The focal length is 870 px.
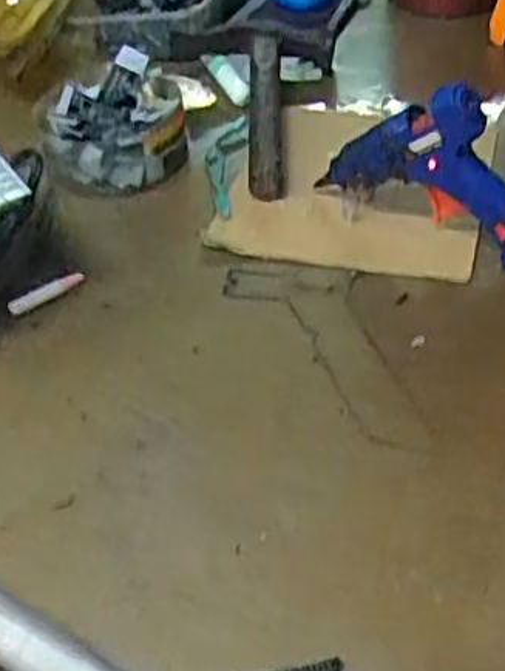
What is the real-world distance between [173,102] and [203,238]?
127 mm

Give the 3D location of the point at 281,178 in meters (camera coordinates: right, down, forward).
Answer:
(0.018, -0.097, 0.549)

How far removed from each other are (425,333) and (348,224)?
0.107 metres

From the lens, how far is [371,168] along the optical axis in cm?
51.3

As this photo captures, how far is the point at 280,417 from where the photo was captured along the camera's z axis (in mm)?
432

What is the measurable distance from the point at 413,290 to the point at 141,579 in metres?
0.221

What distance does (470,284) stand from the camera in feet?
1.613

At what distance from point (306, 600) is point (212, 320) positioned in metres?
0.183

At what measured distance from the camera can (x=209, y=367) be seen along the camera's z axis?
0.464 m

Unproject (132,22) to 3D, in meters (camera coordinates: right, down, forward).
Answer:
(-0.094, -0.245, 0.710)

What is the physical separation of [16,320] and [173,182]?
15.0 cm

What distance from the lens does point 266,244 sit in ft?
1.721

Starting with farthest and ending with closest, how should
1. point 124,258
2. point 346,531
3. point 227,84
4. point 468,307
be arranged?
1. point 227,84
2. point 124,258
3. point 468,307
4. point 346,531

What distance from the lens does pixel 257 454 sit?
418mm

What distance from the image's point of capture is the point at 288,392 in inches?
17.43

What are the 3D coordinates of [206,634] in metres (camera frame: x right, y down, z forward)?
(-0.019, 0.123, 0.351)

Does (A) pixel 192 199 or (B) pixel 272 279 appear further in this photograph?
(A) pixel 192 199

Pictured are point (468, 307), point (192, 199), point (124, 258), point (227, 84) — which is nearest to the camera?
point (468, 307)

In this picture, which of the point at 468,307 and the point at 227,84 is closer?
the point at 468,307

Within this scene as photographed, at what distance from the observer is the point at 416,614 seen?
1.149 ft

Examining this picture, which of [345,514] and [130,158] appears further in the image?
[130,158]

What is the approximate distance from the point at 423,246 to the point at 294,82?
233mm

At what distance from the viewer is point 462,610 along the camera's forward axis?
0.350 metres
